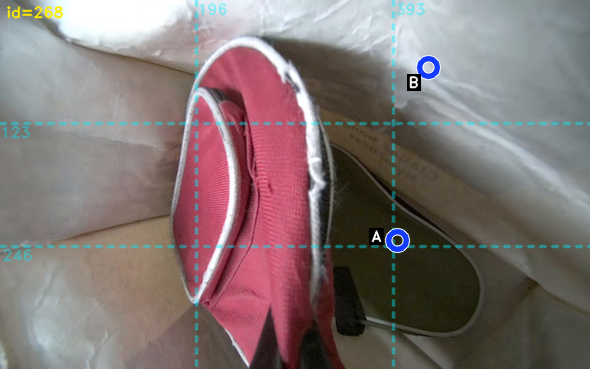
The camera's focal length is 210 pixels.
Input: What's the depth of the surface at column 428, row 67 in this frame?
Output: 76 millimetres
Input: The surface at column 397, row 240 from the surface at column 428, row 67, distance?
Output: 196 millimetres
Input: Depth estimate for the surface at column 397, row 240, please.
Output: 231 millimetres
